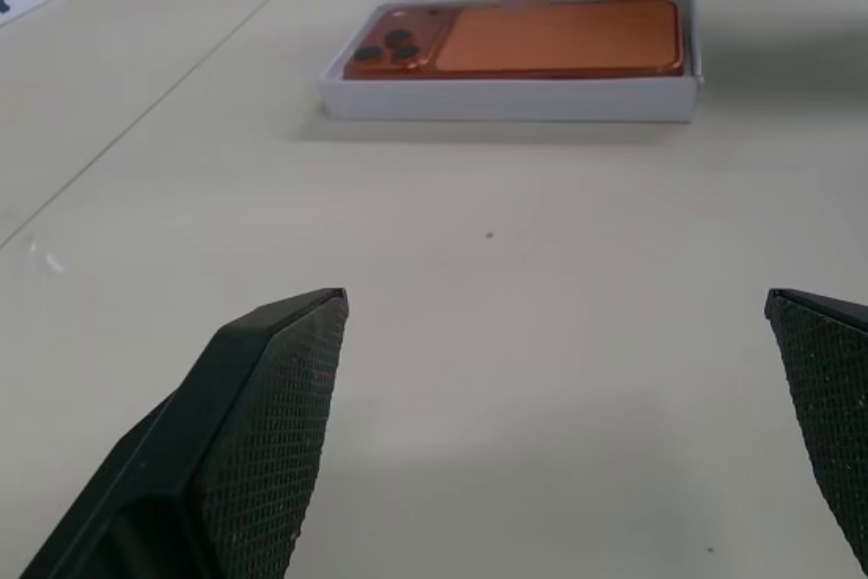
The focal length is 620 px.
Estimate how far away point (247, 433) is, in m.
0.065
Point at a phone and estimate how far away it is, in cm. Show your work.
Pixel: (628, 38)
Endpoints: (362, 40), (681, 38)
Span in the image = √((681 − 362)² + (40 − 38)²) = 319 px
Real span ≈ 15.7 cm
Depth = focal length × real span / span in the image = 620 × 15.7 / 319 = 30.5 cm
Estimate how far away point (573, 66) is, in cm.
27.4
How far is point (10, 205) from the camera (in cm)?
28.7
